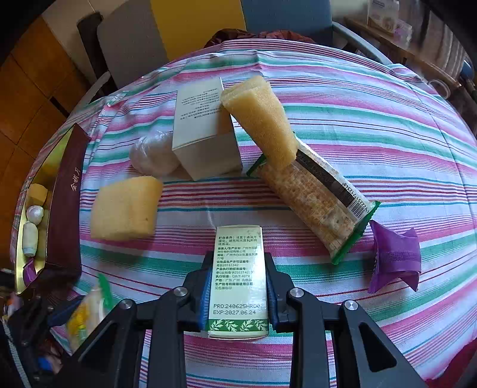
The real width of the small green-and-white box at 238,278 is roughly 3.1 cm.
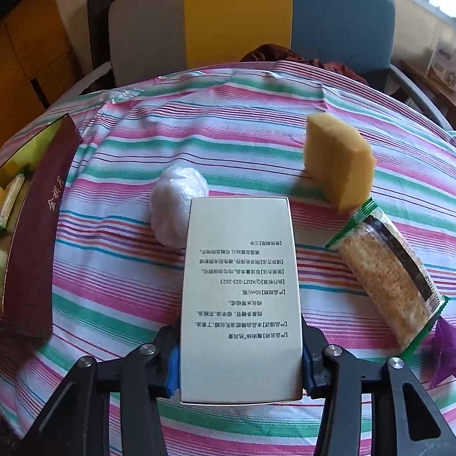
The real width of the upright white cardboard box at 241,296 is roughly 5.1 cm.
